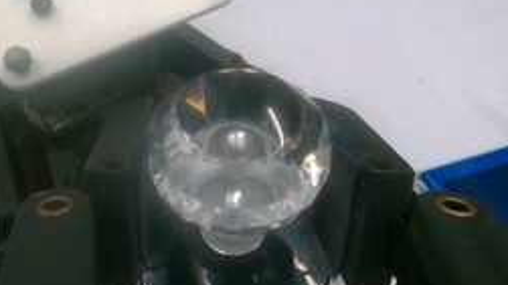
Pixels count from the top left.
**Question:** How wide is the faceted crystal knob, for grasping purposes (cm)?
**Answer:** 3.1 cm

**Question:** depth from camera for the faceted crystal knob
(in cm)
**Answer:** 7.4 cm

